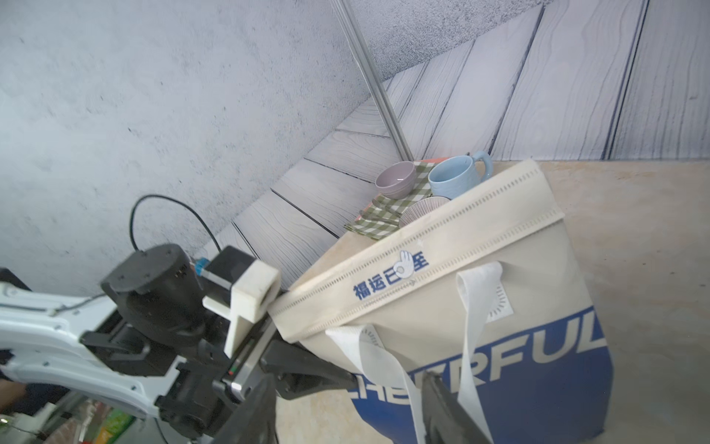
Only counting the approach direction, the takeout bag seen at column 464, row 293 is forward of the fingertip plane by 5.6 centimetres.
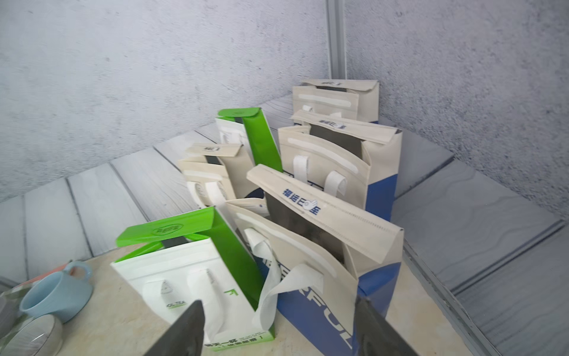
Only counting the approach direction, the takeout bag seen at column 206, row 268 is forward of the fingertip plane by 9.6 centimetres.
